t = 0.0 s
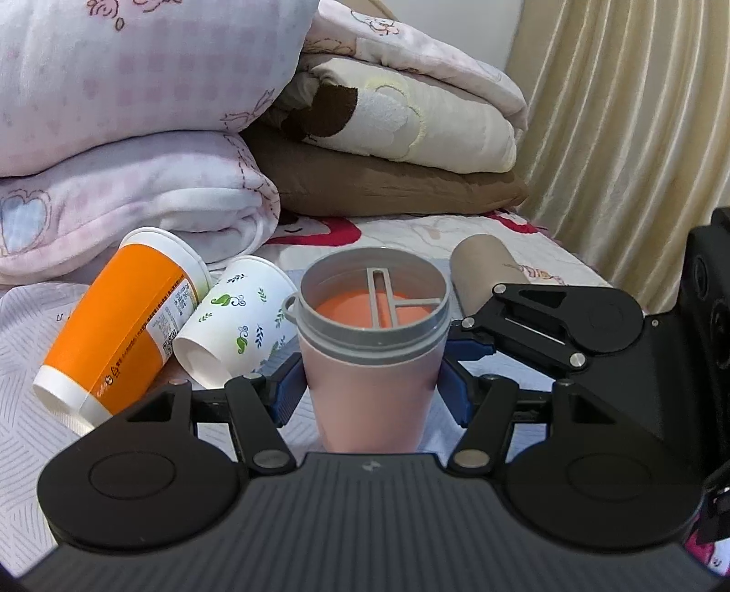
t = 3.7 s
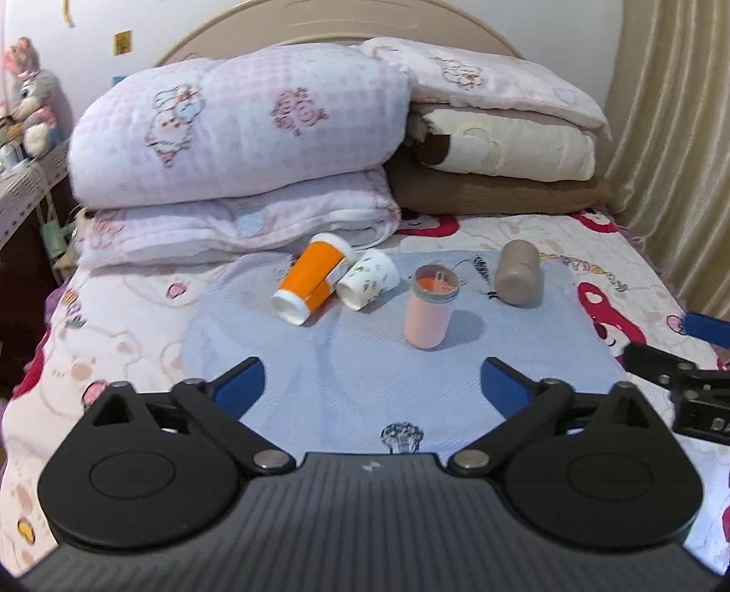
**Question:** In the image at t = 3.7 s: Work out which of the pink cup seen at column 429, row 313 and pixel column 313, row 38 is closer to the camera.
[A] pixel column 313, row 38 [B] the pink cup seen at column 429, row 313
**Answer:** [B] the pink cup seen at column 429, row 313

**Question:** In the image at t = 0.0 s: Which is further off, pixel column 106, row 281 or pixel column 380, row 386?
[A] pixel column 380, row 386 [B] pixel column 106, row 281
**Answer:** [B] pixel column 106, row 281

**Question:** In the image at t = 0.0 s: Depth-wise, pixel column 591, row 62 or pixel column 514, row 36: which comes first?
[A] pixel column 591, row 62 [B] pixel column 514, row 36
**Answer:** [A] pixel column 591, row 62

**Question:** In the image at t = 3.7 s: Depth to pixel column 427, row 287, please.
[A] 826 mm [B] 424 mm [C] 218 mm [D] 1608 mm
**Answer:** [B] 424 mm

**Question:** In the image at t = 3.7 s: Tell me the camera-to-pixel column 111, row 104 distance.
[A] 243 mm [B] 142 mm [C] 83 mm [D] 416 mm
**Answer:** [D] 416 mm

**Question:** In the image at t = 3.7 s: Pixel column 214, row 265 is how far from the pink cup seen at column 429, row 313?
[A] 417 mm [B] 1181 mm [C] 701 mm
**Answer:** [A] 417 mm

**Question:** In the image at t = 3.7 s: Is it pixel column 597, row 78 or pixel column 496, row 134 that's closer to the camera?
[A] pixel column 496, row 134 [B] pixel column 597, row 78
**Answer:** [A] pixel column 496, row 134

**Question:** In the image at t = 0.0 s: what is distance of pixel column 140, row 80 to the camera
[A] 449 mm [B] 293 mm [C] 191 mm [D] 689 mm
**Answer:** [C] 191 mm

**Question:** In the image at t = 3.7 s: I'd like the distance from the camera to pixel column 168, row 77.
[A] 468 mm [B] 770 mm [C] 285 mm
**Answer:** [A] 468 mm

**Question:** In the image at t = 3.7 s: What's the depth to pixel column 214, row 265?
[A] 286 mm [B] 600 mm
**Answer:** [B] 600 mm

